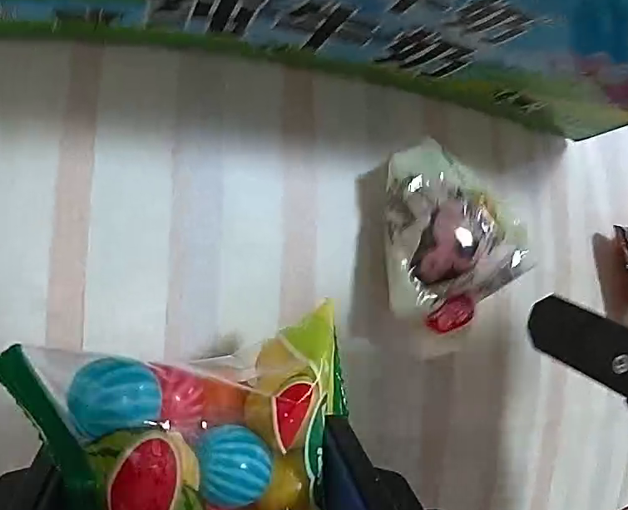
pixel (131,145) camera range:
17 cm.
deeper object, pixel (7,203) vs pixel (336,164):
Pixel (336,164).
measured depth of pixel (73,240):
16 cm.
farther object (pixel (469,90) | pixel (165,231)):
Pixel (469,90).
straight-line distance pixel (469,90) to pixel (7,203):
19 cm.
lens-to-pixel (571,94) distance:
19 cm.
